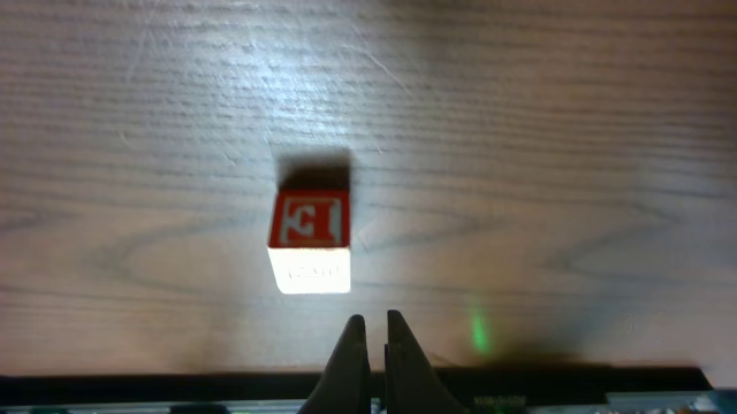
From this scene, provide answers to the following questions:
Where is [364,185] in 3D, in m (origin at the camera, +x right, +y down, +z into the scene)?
(0.000, -0.008, 0.153)

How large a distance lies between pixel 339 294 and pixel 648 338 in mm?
251

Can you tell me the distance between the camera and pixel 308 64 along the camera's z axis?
0.114m

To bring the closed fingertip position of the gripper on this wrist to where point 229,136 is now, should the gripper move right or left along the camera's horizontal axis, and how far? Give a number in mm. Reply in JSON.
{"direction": "left", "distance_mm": 48}

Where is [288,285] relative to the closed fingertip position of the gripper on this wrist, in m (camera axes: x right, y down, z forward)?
(-0.031, -0.002, 0.057)

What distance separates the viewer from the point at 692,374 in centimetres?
34.5

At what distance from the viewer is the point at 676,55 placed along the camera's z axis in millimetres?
116

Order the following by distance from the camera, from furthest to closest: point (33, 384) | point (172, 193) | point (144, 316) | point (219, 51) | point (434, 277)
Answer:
1. point (33, 384)
2. point (144, 316)
3. point (434, 277)
4. point (172, 193)
5. point (219, 51)

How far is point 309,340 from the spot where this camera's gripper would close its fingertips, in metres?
0.184

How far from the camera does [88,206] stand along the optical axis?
0.155m

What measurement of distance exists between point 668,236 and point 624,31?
12.8 centimetres

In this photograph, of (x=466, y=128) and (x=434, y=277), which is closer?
(x=466, y=128)

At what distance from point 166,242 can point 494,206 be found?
15.2cm

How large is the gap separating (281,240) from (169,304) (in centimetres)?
12.6

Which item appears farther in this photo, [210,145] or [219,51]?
[210,145]

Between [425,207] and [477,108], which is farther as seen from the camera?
[425,207]

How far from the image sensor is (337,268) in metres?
0.144

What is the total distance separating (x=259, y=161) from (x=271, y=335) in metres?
0.157

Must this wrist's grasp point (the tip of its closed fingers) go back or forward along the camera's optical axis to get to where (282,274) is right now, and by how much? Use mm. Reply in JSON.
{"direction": "forward", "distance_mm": 50}

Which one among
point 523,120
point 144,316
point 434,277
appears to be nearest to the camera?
point 523,120

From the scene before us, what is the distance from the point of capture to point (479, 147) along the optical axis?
140 millimetres

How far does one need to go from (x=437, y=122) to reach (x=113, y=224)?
0.146m

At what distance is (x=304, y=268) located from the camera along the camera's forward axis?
0.470 ft

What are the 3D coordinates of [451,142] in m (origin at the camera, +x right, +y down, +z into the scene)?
(0.032, -0.023, 0.138)

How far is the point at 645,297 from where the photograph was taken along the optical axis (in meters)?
0.235

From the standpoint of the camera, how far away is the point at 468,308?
0.775ft

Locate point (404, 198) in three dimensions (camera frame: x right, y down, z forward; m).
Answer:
(0.017, -0.003, 0.159)
